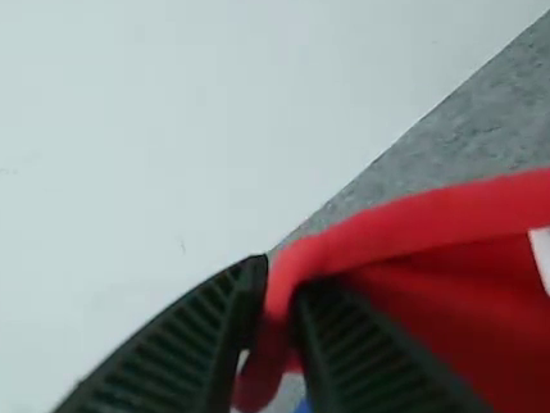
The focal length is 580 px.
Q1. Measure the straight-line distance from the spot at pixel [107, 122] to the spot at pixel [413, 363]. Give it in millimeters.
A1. 310 mm

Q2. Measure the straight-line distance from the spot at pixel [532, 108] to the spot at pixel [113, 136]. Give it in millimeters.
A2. 256 mm

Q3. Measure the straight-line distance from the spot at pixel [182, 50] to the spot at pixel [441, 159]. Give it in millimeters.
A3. 174 mm

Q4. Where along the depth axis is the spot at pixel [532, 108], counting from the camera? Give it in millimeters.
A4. 327 mm

